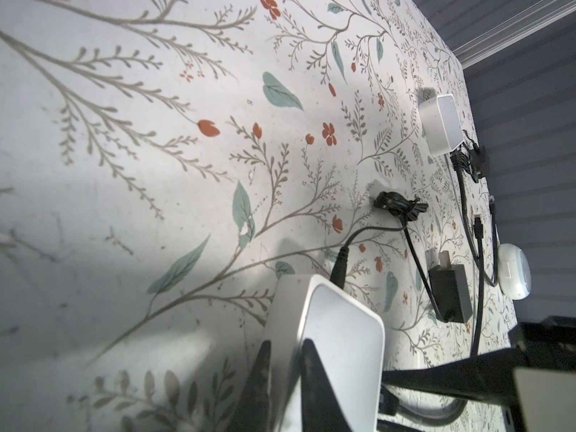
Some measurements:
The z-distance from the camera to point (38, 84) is 7.3cm.
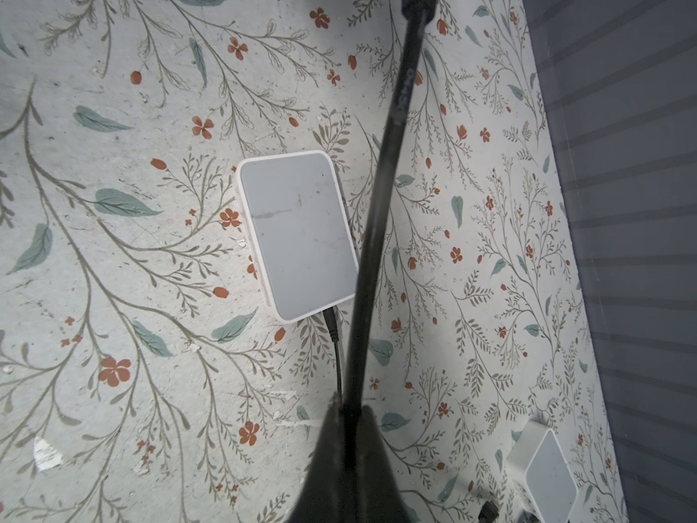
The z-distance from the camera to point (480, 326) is 31.8cm.
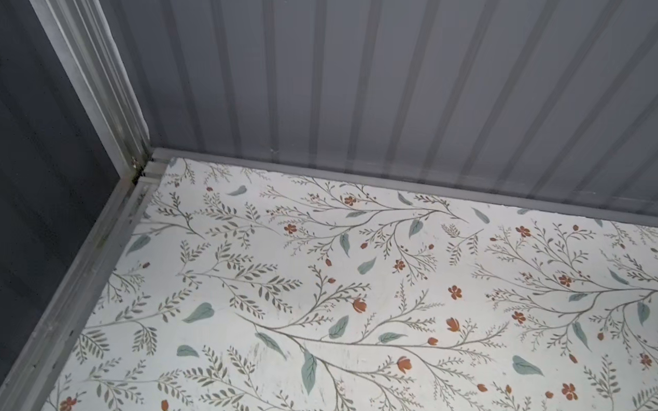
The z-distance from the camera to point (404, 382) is 33.8cm.
